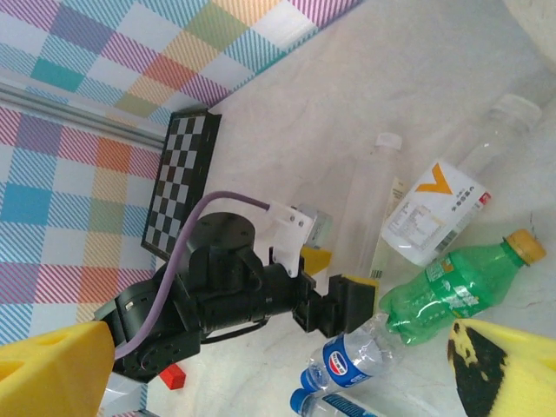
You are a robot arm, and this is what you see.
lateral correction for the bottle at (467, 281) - Right.
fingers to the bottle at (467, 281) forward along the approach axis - 18.0 cm.
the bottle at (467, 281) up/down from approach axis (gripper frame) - 12.2 cm down.
